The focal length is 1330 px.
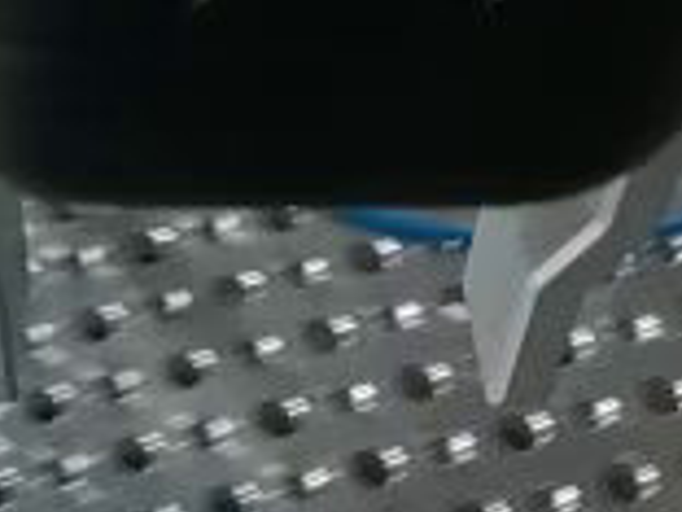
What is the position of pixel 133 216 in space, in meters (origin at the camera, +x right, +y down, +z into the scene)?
(-0.042, -0.008, 0.267)

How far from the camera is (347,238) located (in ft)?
0.879

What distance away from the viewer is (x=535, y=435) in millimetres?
250

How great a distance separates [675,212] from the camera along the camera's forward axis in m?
0.277

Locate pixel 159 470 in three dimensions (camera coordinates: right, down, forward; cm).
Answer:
(-3.3, 4.0, 24.2)

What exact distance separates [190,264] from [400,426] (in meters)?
0.052

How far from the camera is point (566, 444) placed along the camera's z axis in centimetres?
25.1

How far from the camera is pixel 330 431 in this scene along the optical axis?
249mm

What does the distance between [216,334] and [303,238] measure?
2.7 cm

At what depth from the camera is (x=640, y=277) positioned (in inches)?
10.60

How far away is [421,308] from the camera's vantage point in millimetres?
262

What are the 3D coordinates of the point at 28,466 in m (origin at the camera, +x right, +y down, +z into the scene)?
(-0.058, 0.039, 0.240)

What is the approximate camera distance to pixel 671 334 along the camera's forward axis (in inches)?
10.38

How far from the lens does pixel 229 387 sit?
0.251 m
